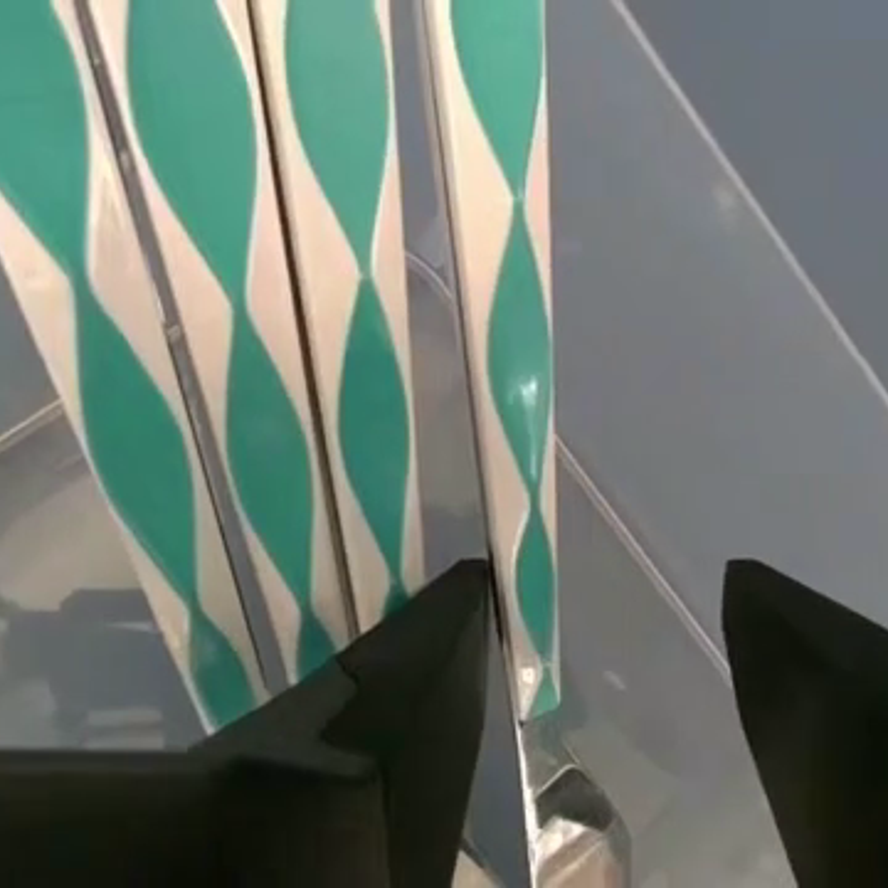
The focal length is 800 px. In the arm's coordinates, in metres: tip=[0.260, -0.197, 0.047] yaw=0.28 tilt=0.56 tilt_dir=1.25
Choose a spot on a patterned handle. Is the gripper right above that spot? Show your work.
Patterned handle: pixel (504, 151)
Where the gripper would land: (496, 574)
Offset right in the picture ≈ -0.023 m
Offset up in the picture ≈ 0.045 m
Picture right, in the arm's axes = (cos(yaw), sin(yaw)) = (cos(0.28), sin(0.28)) = (0.961, 0.276)
Picture up, in the arm's axes = (-sin(yaw), cos(yaw)) = (-0.276, 0.961)
Move = offset right × picture right + offset up × picture up = -0.023 × (0.961, 0.276) + 0.045 × (-0.276, 0.961) = (-0.035, 0.037) m
New position = tip + move = (0.260, -0.197) + (-0.035, 0.037) = (0.225, -0.160) m
Distance to move = √((-0.035)² + 0.037²) = 0.051 m
Lined up (within 0.02 m)? 0.051 ≥ 0.02, so no
